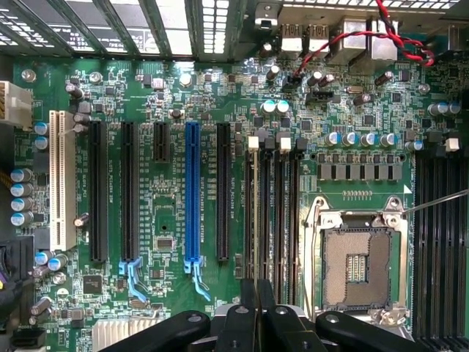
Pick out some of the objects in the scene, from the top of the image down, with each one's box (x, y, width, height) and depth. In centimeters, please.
- green motherboard: [12, 58, 457, 294], 20.6 cm
- white expansion slot: [49, 111, 27, 140], 17.6 cm
- black expansion slot: [88, 121, 20, 142], 18.8 cm
- black expansion slot: [121, 122, 18, 140], 18.8 cm
- black expansion slot: [216, 122, 16, 140], 19.4 cm
- blue expansion slot: [184, 122, 26, 179], 18.8 cm
- black expansion slot: [153, 122, 18, 41], 18.9 cm
- black expansion slot: [287, 150, 16, 155], 19.6 cm
- black memory slot: [244, 151, 10, 128], 19.9 cm
- black memory slot: [259, 151, 13, 128], 20.0 cm
- black expansion slot: [413, 151, 56, 201], 21.1 cm
- black memory slot: [273, 152, 13, 152], 19.9 cm
- black memory slot: [412, 155, 14, 182], 21.1 cm
- black memory slot: [426, 169, 14, 165], 21.1 cm
- silver heatsink: [92, 318, 71, 34], 19.0 cm

